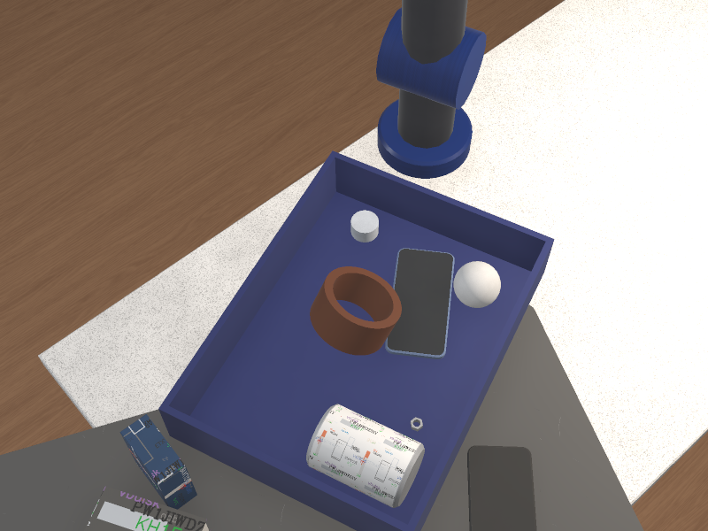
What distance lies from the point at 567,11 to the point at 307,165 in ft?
3.759

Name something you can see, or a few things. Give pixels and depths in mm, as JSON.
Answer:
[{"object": "can", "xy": [365, 455], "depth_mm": 995}, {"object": "cap", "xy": [365, 226], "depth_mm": 1214}]

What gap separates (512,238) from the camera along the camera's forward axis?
3.825ft

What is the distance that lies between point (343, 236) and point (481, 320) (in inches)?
8.26

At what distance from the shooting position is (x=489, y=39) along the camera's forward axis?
2757 mm

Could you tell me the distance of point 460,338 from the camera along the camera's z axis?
1.150m

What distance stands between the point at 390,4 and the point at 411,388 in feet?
6.397

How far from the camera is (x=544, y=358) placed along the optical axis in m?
1.138

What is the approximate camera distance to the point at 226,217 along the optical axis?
2.418 m

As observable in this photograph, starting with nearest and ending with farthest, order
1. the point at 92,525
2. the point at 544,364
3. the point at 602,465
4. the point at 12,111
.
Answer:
the point at 92,525, the point at 602,465, the point at 544,364, the point at 12,111

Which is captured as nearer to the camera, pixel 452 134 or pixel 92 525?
pixel 92 525

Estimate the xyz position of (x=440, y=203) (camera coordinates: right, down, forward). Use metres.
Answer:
(0.107, -0.077, 1.180)

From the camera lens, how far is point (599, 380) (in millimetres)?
1123

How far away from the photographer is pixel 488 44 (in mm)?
2745

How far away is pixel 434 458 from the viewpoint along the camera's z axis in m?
1.068

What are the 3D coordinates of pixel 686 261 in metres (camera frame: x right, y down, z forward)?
(0.422, -0.005, 1.213)

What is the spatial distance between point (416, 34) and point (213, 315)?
415 mm
